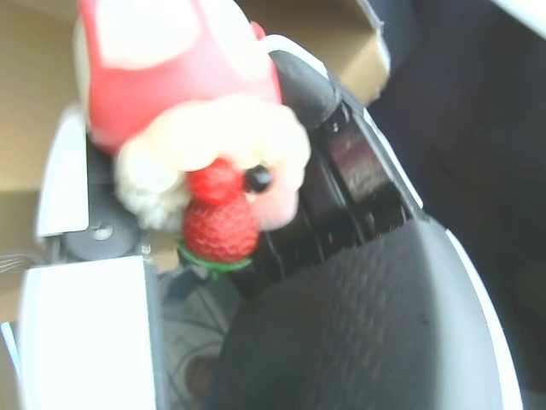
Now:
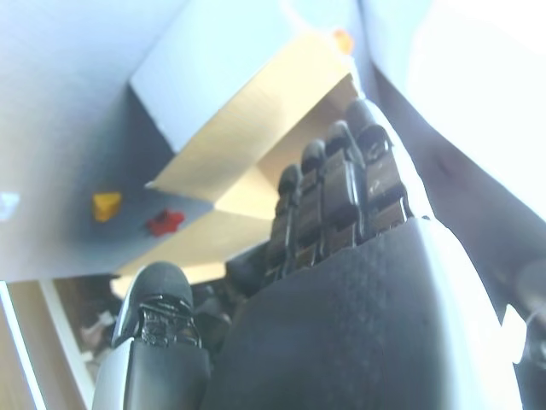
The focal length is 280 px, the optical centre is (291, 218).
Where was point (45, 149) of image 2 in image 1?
out of view
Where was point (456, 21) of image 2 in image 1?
out of view
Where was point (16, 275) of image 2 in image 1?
out of view
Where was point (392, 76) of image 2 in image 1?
out of view
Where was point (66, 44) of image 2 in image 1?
out of view
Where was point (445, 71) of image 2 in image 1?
out of view
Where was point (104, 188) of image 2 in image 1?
out of view
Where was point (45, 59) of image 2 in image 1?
out of view
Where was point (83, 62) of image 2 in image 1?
out of view
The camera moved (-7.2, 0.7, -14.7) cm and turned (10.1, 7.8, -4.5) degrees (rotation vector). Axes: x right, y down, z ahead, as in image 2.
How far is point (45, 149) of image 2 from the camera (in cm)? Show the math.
Same point in image 1: out of view, so can't triangulate
Depth by eye ≈ 27.4 cm
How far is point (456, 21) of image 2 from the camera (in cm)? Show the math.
Same point in image 1: out of view, so can't triangulate
Depth by eye ≈ 28.9 cm
